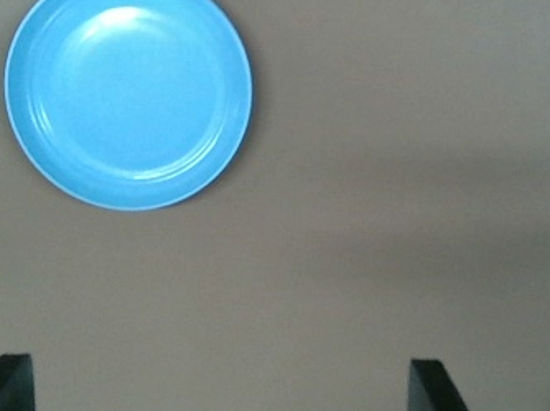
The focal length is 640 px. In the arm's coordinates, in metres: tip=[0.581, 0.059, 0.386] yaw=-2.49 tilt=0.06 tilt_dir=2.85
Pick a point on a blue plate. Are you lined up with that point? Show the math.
Blue plate: pixel (127, 69)
Going straight down, the gripper lands at: (236, 142)
Gap right in the picture: about -0.089 m
Gap up in the picture: about 0.060 m
Picture right, in the arm's axes = (cos(yaw), sin(yaw)) = (cos(-2.49), sin(-2.49)) = (-0.795, -0.606)
Picture up, in the arm's axes = (-sin(yaw), cos(yaw)) = (0.606, -0.795)
Move = gap right * picture right + gap up * picture up = -0.089 * (-0.795, -0.606) + 0.060 * (0.606, -0.795) = (0.107, 0.006) m
Target = tip + move = (0.581, 0.059) + (0.107, 0.006) = (0.688, 0.065) m
Length of the move = sqrt(0.107^2 + 0.006^2) = 0.107 m
Lined up (within 0.02 m)? 0.107 >= 0.02, so no
